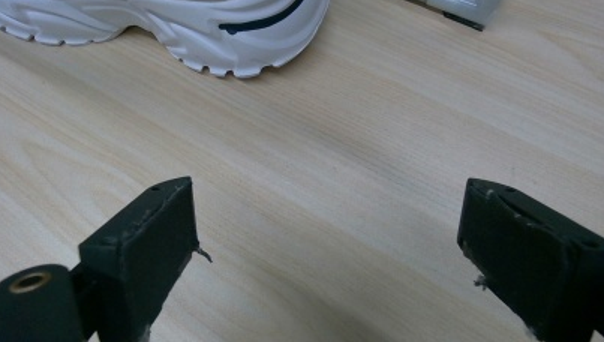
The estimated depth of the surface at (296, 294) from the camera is 13.1 centimeters.
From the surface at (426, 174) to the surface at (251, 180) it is 8.0 centimeters.
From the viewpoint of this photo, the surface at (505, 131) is 15.6 centimeters away.
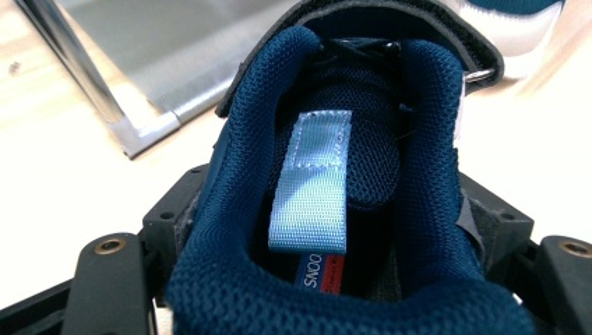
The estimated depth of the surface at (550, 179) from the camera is 16.8 centimeters.
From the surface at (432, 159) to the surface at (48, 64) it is 29.2 centimeters.
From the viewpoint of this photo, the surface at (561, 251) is 6.7 centimeters away.
